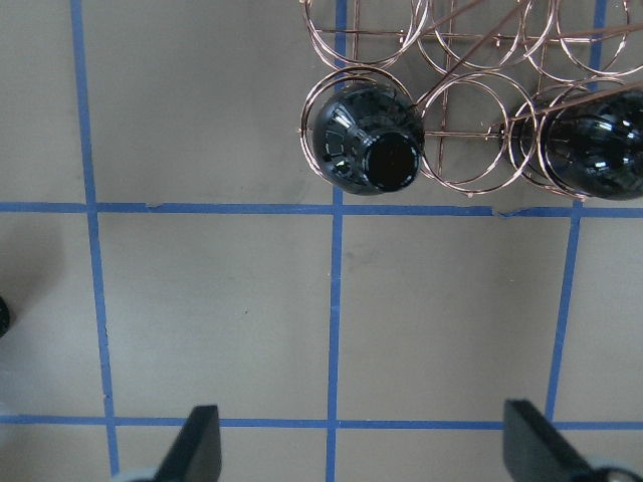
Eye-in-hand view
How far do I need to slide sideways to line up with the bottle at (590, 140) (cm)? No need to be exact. right: 16 cm
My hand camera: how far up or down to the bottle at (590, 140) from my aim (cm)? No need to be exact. up: 11 cm
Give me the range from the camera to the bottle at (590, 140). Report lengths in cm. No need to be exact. 29 cm
